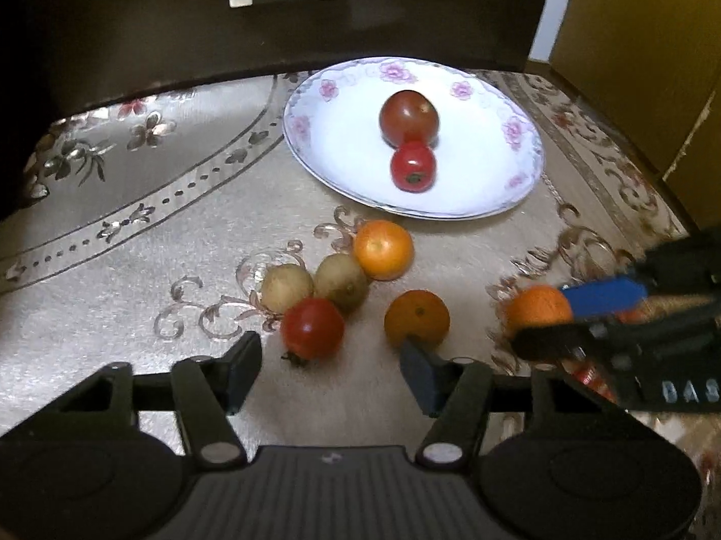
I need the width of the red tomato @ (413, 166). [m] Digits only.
0.029
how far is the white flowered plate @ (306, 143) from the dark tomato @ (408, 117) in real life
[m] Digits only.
0.069
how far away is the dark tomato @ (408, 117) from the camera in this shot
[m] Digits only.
0.232
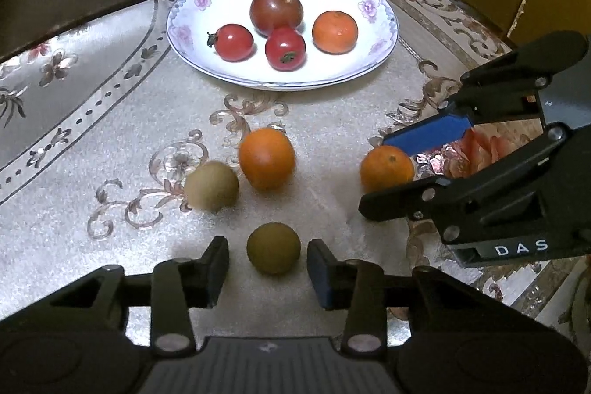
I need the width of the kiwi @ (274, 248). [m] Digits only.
0.025
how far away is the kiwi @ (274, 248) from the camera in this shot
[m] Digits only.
0.145
